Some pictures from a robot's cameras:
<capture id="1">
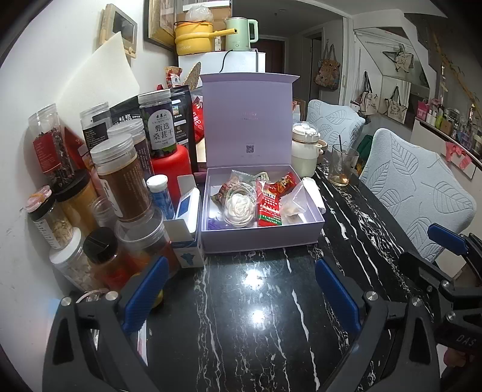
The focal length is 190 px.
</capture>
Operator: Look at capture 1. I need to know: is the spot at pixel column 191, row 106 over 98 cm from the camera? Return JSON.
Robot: {"result": false}
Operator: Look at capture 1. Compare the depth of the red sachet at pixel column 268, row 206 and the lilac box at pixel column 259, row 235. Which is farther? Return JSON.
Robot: {"result": "red sachet"}
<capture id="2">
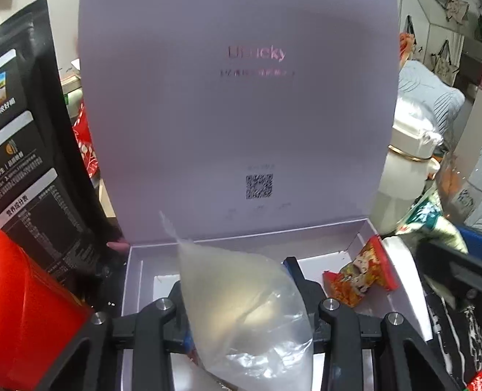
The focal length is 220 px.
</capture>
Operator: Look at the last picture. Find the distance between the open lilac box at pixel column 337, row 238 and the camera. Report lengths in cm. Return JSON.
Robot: {"result_cm": 20}
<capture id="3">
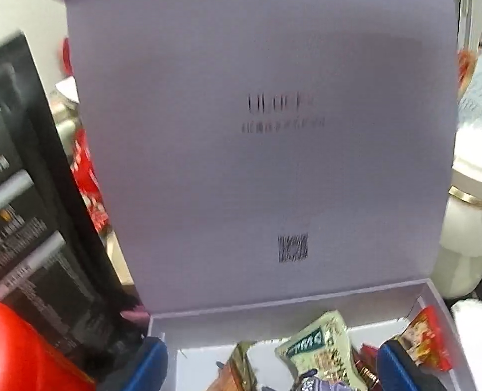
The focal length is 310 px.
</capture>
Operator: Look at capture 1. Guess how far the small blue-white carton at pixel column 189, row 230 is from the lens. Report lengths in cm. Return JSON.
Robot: {"result_cm": 25}
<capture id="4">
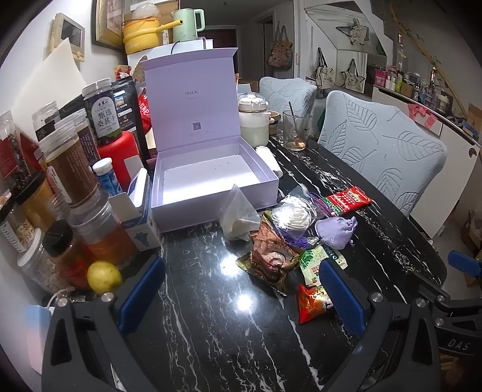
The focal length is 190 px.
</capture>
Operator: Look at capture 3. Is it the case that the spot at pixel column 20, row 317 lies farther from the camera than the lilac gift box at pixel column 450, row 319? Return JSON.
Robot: {"result": false}
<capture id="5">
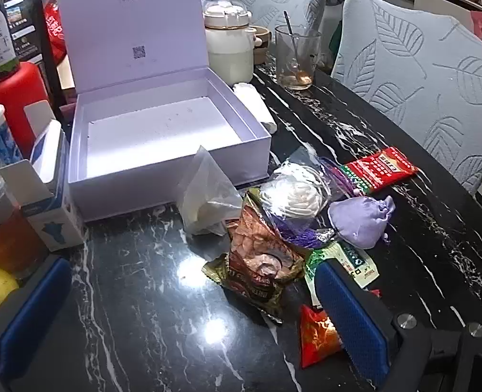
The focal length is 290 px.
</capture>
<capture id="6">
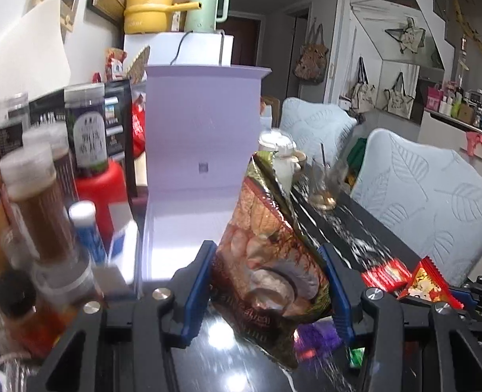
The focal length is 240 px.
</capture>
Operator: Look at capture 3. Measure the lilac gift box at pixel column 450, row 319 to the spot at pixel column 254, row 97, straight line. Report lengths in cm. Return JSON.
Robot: {"result_cm": 19}
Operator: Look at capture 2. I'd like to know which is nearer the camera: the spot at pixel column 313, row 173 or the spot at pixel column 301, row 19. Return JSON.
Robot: {"result": "spot at pixel column 301, row 19"}
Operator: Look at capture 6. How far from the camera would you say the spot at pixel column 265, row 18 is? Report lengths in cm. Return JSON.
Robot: {"result_cm": 325}
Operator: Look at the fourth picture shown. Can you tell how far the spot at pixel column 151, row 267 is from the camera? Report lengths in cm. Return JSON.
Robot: {"result_cm": 9}
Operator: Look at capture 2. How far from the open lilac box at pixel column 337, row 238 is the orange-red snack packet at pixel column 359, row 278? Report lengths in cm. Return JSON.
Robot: {"result_cm": 5}
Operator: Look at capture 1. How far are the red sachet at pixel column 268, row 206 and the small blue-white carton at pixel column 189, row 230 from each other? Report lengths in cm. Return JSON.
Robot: {"result_cm": 19}
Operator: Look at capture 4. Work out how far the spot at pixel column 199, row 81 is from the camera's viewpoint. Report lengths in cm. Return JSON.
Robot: {"result_cm": 37}
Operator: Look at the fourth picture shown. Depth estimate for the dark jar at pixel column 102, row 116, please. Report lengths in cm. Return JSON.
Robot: {"result_cm": 22}
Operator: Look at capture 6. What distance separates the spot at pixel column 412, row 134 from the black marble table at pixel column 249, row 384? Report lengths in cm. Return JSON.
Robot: {"result_cm": 233}
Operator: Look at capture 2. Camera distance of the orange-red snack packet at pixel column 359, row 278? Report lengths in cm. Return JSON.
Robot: {"result_cm": 16}
